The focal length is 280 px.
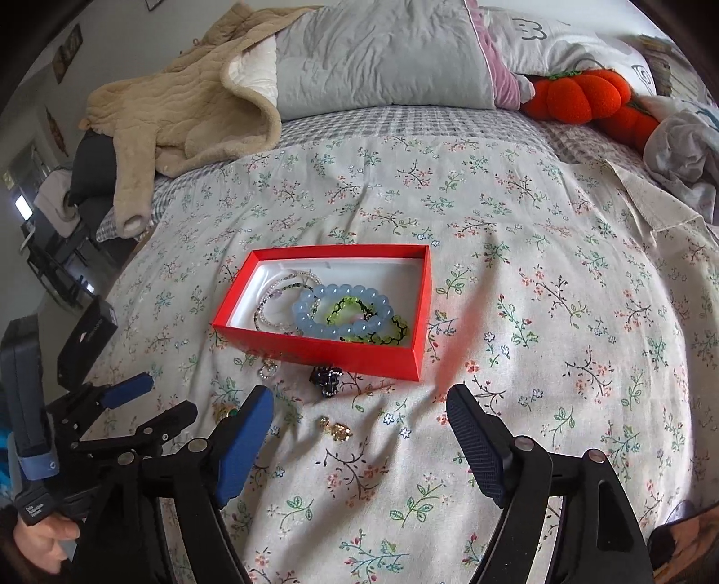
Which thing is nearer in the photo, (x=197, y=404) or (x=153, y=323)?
(x=197, y=404)

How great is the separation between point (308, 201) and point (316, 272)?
227mm

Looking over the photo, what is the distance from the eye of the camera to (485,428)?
0.080 m

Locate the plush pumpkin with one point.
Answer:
[579,96]

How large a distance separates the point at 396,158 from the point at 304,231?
0.635 ft

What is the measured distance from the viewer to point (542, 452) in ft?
0.208

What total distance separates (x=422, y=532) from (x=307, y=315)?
0.614 feet

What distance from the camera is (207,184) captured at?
0.513 meters

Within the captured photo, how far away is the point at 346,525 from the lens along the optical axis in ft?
0.496

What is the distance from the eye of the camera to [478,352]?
205 millimetres

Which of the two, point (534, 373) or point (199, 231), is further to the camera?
point (199, 231)

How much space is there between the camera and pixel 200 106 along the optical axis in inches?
24.68

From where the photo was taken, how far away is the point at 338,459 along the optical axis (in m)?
0.190

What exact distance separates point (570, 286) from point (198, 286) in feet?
1.514

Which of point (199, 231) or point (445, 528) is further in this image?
point (199, 231)

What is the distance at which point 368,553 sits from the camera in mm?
139

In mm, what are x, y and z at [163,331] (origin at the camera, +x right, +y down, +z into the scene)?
(-269, 21, 310)

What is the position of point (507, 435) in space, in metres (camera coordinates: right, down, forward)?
(0.048, 0.039, 0.075)
